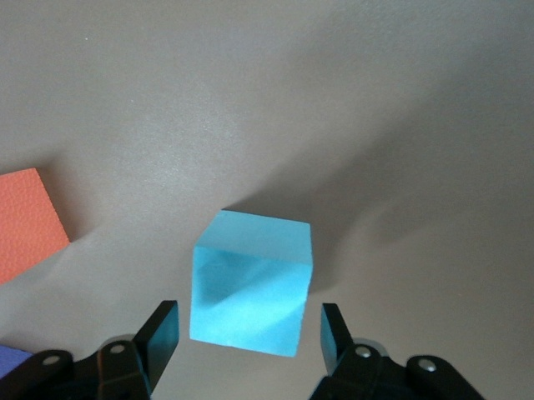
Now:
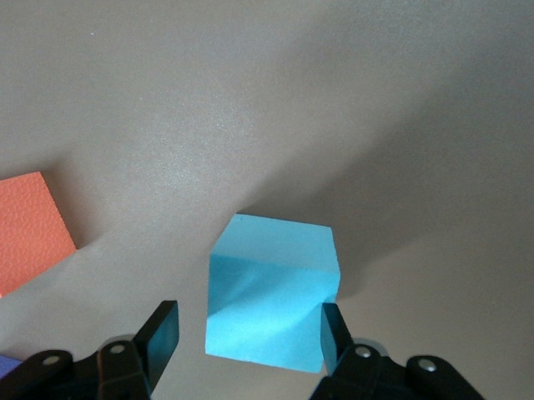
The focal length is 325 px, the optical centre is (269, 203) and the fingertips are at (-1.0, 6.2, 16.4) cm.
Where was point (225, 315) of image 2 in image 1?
[208, 303]
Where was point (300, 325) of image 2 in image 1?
[277, 312]
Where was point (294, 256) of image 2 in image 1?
[271, 249]
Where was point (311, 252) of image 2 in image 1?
[288, 246]
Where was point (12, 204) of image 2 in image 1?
[9, 198]
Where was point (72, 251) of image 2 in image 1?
[65, 244]
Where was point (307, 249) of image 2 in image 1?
[285, 243]
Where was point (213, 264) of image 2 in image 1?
[197, 256]
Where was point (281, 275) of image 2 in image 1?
[259, 266]
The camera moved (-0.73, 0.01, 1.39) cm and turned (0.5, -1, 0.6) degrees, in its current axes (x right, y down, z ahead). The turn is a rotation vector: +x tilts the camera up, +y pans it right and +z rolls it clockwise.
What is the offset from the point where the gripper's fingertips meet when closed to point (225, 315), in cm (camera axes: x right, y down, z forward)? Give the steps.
In image 1: (208, 303)
Lens distortion: small
Corrected for the turn = (208, 303) rotated by (-0.5, 1, -0.6) degrees = (215, 306)
Parallax in x = 215 - 225 = -10 px
Pixels from centre = 215 - 269 = -54 px
Depth = (focal length * move right - pixels from centre * move ahead) / parallax = (325 * (-0.73) - (-54) * 1.39) / (-10) = (-237.25 - (-75.06)) / (-10) = -162.19 / (-10) = 16.2 cm
Right of the camera = (x - centre x) * depth / focal length = (225 - 269) * 16.2 / 325 = -2.2 cm
Down from the camera = (y - centre y) * depth / focal length = (315 - 203) * 16.2 / 325 = 5.6 cm
Offset = (right, down, depth) - fingertips = (-2.2, 5.6, 16.2) - (-1.0, 6.2, 16.4) = (-1.2, -0.6, -0.2) cm
If I closed now, would that point be between the fingertips? yes
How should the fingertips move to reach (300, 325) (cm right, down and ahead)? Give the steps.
In image 1: (277, 312)
Lens distortion: small
Corrected for the turn = (277, 312) rotated by (-0.5, 1, -0.6) degrees = (284, 315)
Parallax in x = 284 - 300 = -16 px
Pixels from centre = 284 - 269 = 15 px
Depth = (focal length * move right - pixels from centre * move ahead) / parallax = (325 * (-0.73) - 15 * 1.39) / (-16) = (-237.25 - 20.85) / (-16) = -258.1 / (-16) = 16.1 cm
Right of the camera = (x - centre x) * depth / focal length = (300 - 269) * 16.1 / 325 = 1.5 cm
Down from the camera = (y - centre y) * depth / focal length = (325 - 203) * 16.1 / 325 = 6.0 cm
Offset = (right, down, depth) - fingertips = (1.5, 6.0, 16.1) - (-1.0, 6.2, 16.4) = (2.5, -0.2, -0.3) cm
If I closed now, would that point be between the fingertips? maybe
